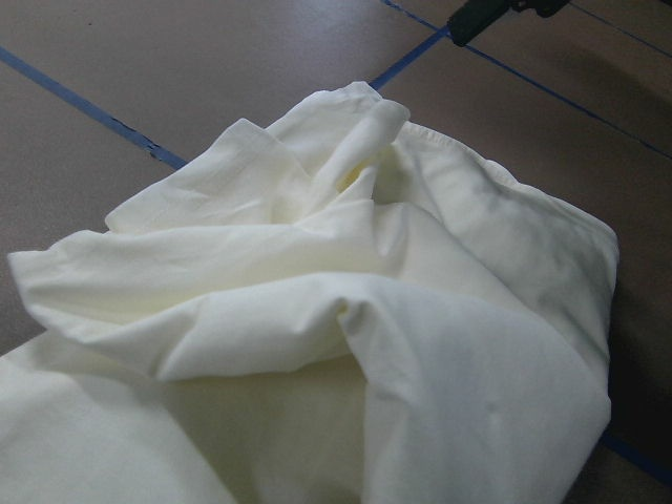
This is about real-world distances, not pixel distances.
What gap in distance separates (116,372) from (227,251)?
63mm

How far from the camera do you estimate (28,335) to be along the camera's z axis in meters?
0.201

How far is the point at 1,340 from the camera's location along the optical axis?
0.197 meters

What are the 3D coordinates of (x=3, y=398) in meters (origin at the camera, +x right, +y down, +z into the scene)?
(-0.115, 0.050, 0.167)

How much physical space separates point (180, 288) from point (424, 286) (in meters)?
0.122

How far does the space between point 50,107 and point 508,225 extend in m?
0.291

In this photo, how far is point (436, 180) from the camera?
33.7 cm

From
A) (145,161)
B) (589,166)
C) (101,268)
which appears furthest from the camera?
(589,166)

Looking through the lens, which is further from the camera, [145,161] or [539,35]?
[539,35]

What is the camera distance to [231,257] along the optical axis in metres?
0.207

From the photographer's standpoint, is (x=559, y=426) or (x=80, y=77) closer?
(x=559, y=426)

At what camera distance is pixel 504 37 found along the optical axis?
0.612m

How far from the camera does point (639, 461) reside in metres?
0.253

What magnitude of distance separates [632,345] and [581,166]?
200 millimetres

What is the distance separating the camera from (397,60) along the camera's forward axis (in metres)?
0.479

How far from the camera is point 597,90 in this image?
588 millimetres

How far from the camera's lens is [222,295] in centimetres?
18.7

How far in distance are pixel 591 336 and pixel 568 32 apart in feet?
2.005

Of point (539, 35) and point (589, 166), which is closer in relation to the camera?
point (589, 166)

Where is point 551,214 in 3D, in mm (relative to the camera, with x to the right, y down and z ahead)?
(149, -28, 338)

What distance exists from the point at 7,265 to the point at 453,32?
28.3 centimetres

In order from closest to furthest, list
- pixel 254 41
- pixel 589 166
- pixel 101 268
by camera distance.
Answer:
1. pixel 101 268
2. pixel 254 41
3. pixel 589 166

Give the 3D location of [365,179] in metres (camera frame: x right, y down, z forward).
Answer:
(0.016, -0.040, 0.259)
